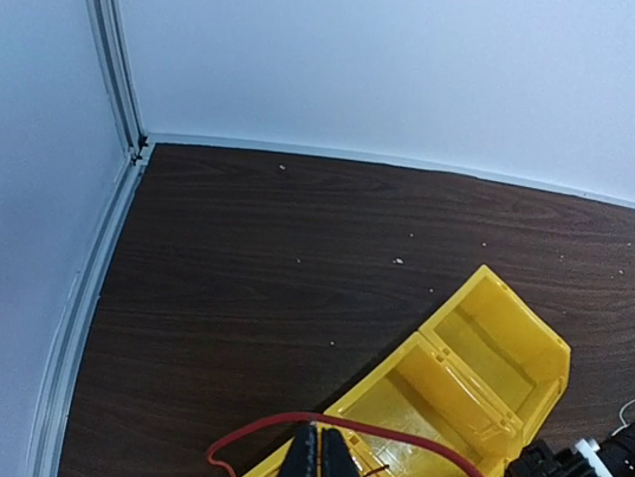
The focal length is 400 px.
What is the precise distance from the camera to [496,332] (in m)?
0.431

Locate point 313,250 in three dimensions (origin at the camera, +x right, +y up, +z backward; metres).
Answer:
(-0.004, -0.015, -0.494)

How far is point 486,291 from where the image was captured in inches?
16.37

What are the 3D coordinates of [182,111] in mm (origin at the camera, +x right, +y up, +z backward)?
(-207, 194, -566)

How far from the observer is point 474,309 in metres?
0.446

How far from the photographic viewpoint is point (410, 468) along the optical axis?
34.9cm

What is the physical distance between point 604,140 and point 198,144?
0.688 meters

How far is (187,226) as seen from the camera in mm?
492

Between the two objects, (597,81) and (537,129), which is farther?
(537,129)

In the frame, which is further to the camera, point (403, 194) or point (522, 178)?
point (522, 178)

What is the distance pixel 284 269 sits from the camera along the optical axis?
47.2cm

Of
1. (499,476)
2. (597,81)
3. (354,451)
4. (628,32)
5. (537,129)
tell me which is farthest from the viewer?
(537,129)

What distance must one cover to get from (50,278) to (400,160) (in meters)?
0.522

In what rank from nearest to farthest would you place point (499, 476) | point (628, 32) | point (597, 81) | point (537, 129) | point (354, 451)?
point (354, 451), point (499, 476), point (628, 32), point (597, 81), point (537, 129)

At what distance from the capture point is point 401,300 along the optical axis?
466 mm

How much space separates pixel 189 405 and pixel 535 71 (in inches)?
24.09

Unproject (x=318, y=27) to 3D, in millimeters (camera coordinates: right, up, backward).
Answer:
(2, 267, -457)

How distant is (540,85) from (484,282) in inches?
12.68

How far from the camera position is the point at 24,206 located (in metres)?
0.334

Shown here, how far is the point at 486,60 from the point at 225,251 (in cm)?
43.1

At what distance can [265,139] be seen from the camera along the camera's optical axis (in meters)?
0.602

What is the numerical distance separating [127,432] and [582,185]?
2.708ft

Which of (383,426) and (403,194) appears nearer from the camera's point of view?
(383,426)
